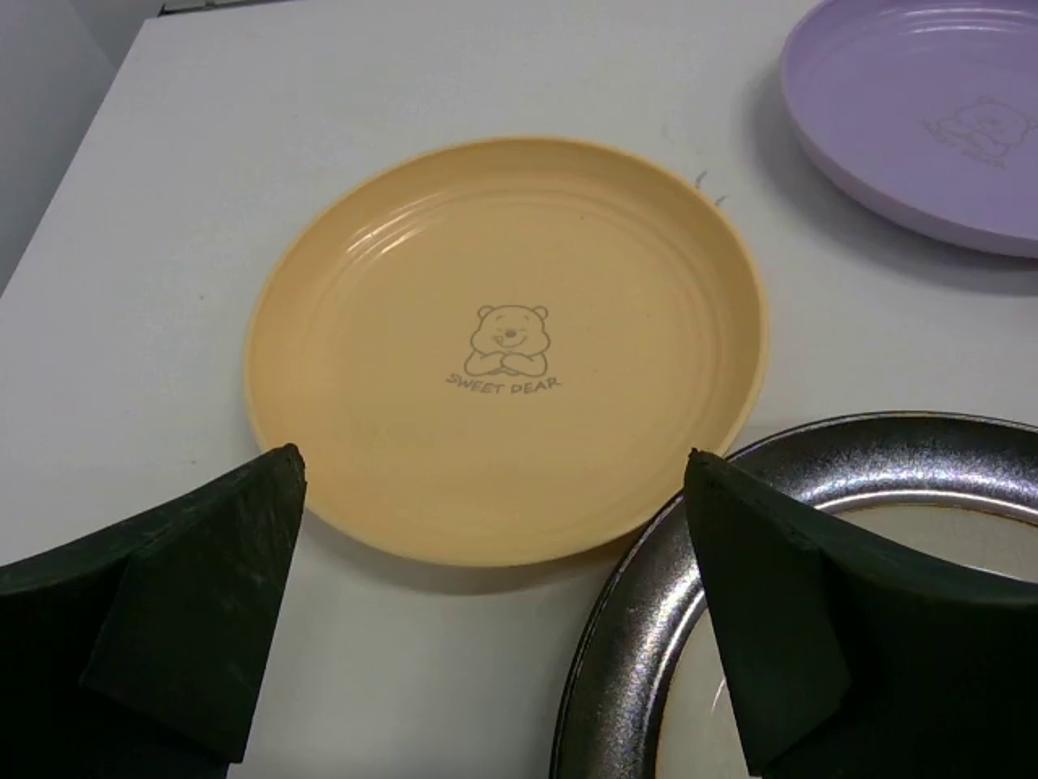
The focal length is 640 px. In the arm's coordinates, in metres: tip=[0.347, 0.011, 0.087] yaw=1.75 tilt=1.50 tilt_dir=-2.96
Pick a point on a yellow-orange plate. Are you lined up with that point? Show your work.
Yellow-orange plate: pixel (505, 348)
Spot straight below the gripper: (522, 556)
Error right in the picture ≈ -0.007 m
Error up in the picture ≈ 0.094 m
Picture right, in the arm's axes = (cos(yaw), sin(yaw)) = (cos(1.75), sin(1.75)) = (-0.178, 0.984)
Picture up, in the arm's axes = (-sin(yaw), cos(yaw)) = (-0.984, -0.178)
Move = error right × picture right + error up × picture up = -0.007 × (-0.178, 0.984) + 0.094 × (-0.984, -0.178) = (-0.091, -0.024) m
Target = tip + move = (0.347, 0.011) + (-0.091, -0.024) = (0.256, -0.013) m
Length of the move = √((-0.091)² + (-0.024)²) = 0.094 m
Lined up (within 0.02 m)? 0.094 ≥ 0.02, so no
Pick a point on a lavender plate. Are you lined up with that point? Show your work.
Lavender plate: pixel (925, 114)
Spot straight below the gripper: (522, 556)
Error right in the picture ≈ 0.198 m
Error up in the picture ≈ 0.212 m
Picture right, in the arm's axes = (cos(yaw), sin(yaw)) = (cos(1.75), sin(1.75)) = (-0.178, 0.984)
Picture up, in the arm's axes = (-sin(yaw), cos(yaw)) = (-0.984, -0.178)
Move = error right × picture right + error up × picture up = 0.198 × (-0.178, 0.984) + 0.212 × (-0.984, -0.178) = (-0.244, 0.157) m
Target = tip + move = (0.347, 0.011) + (-0.244, 0.157) = (0.103, 0.168) m
Length of the move = √((-0.244)² + 0.157²) = 0.290 m
Lined up (within 0.02 m)? 0.290 ≥ 0.02, so no
